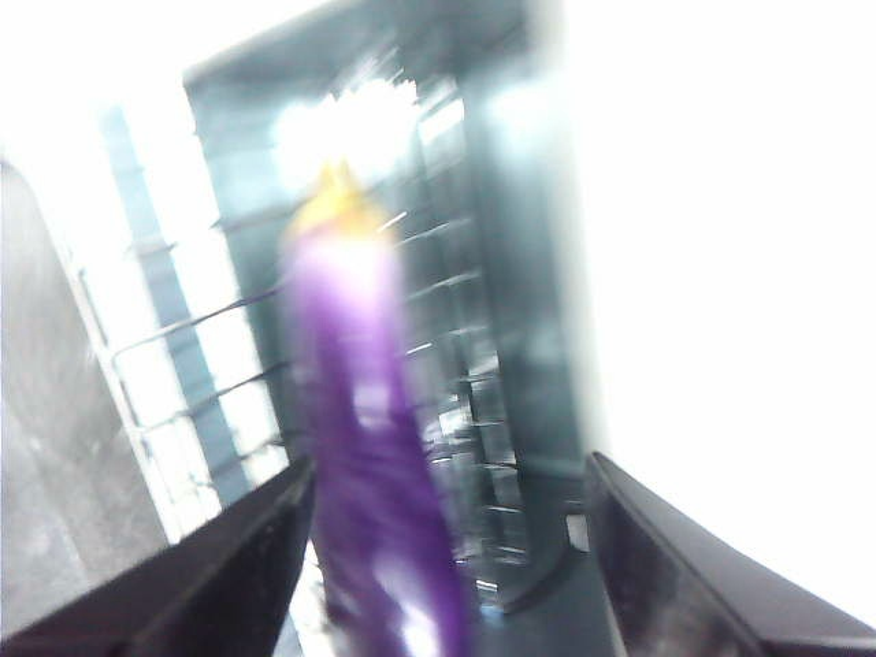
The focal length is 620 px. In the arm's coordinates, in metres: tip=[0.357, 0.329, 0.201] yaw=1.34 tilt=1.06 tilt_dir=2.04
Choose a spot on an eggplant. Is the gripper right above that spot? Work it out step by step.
Eggplant: at (363, 412)
Going straight down, the gripper lands at: (69, 467)
Gap right in the picture ~ 0.027 m
Gap up in the picture ~ 0.018 m
Picture right, in the arm's axes = (cos(yaw), sin(yaw)) = (cos(1.34), sin(1.34)) = (0.229, 0.973)
Picture up, in the arm's axes = (-sin(yaw), cos(yaw)) = (-0.973, 0.229)
Move = gap right * picture right + gap up * picture up = 0.027 * (0.229, 0.973) + 0.018 * (-0.973, 0.229) = (-0.011, 0.030) m
New position = tip + move = (0.357, 0.329) + (-0.011, 0.030) = (0.346, 0.359) m
Length of the move = sqrt((-0.011)**2 + 0.030**2) = 0.032 m
Lined up (within 0.02 m)? 0.032 >= 0.02, so no
